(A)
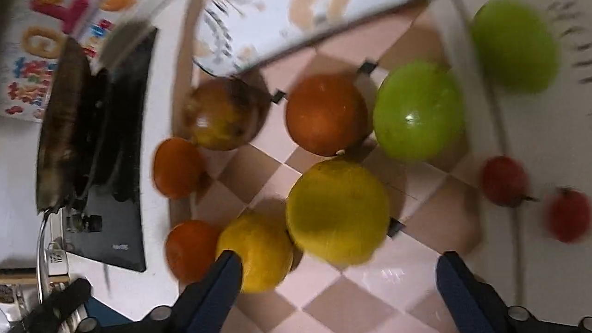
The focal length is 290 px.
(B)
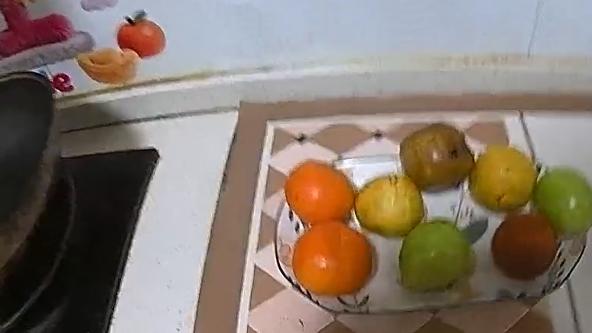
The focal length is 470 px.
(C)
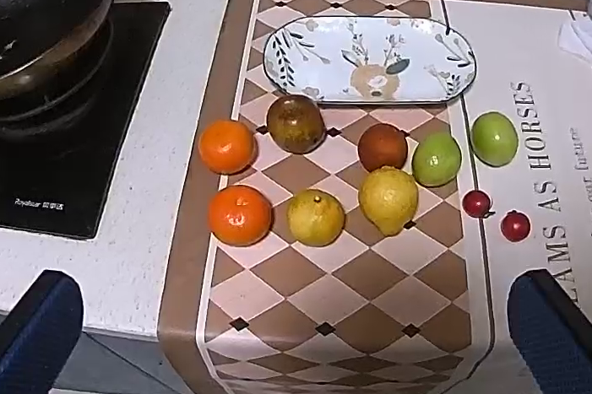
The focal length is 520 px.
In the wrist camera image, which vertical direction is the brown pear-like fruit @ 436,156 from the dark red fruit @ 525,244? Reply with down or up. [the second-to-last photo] up
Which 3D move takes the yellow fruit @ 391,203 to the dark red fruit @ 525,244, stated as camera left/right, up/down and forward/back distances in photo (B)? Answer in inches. 4.0 in right / 1.2 in down / 1.2 in back
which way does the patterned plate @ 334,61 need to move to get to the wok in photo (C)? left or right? left
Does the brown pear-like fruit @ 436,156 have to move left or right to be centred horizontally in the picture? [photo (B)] left
